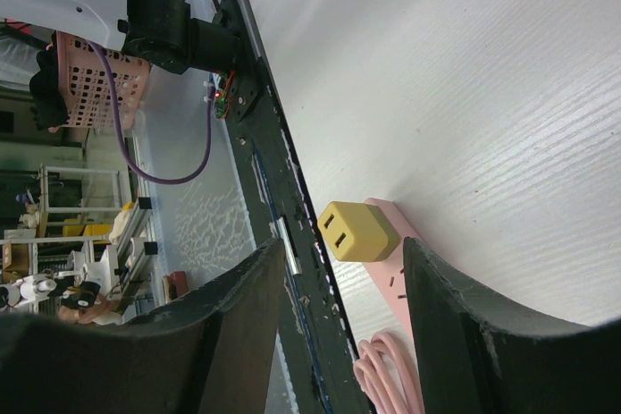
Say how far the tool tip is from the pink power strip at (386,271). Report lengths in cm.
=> Around 14.6 centimeters
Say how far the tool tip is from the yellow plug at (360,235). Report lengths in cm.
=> Around 10.8 centimeters
